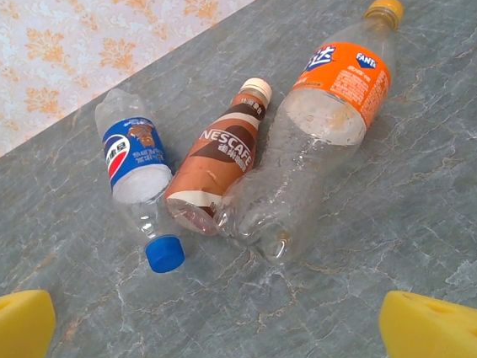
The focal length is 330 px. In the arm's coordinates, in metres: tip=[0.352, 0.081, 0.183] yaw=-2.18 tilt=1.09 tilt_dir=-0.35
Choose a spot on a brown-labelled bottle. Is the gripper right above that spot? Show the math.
Brown-labelled bottle: at (221, 156)
Spot straight below the gripper: (327, 356)
Gap right in the image ≈ -0.048 m
Gap up in the image ≈ 0.144 m
Image right, in the arm's axes = (cos(yaw), sin(yaw)) = (cos(-2.18), sin(-2.18)) = (-0.572, -0.820)
Image up, in the arm's axes = (-sin(yaw), cos(yaw)) = (0.820, -0.572)
Move = gap right × image right + gap up × image up = -0.048 × (-0.572, -0.820) + 0.144 × (0.820, -0.572) = (0.146, -0.043) m
Goal = tip + move = (0.352, 0.081) + (0.146, -0.043) = (0.498, 0.038) m
Distance to move = √(0.146² + (-0.043)²) = 0.152 m
Lined up (within 0.02 m)? 0.152 ≥ 0.02, so no
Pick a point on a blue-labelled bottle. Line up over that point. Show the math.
Blue-labelled bottle: at (135, 162)
Spot straight below the gripper: (327, 356)
Gap right in the image ≈ -0.139 m
Gap up in the image ≈ 0.168 m
Image right, in the arm's axes = (cos(yaw), sin(yaw)) = (cos(-2.18), sin(-2.18)) = (-0.572, -0.820)
Image up, in the arm's axes = (-sin(yaw), cos(yaw)) = (0.820, -0.572)
Move = gap right × image right + gap up × image up = -0.139 × (-0.572, -0.820) + 0.168 × (0.820, -0.572) = (0.217, 0.018) m
Goal = tip + move = (0.352, 0.081) + (0.217, 0.018) = (0.569, 0.099) m
Distance to move = √(0.217² + 0.018²) = 0.218 m
Lined up to begin with (within 0.02 m)? 0.218 ≥ 0.02, so no
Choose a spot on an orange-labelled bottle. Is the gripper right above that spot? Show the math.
Orange-labelled bottle: at (326, 122)
Spot straight below the gripper: (327, 356)
Gap right in the image ≈ 0.037 m
Gap up in the image ≈ 0.142 m
Image right, in the arm's axes = (cos(yaw), sin(yaw)) = (cos(-2.18), sin(-2.18)) = (-0.572, -0.820)
Image up, in the arm's axes = (-sin(yaw), cos(yaw)) = (0.820, -0.572)
Move = gap right × image right + gap up × image up = 0.037 × (-0.572, -0.820) + 0.142 × (0.820, -0.572) = (0.095, -0.112) m
Goal = tip + move = (0.352, 0.081) + (0.095, -0.112) = (0.447, -0.031) m
Distance to move = √(0.095² + (-0.112)²) = 0.147 m
Lined up (within 0.02 m)? 0.147 ≥ 0.02, so no
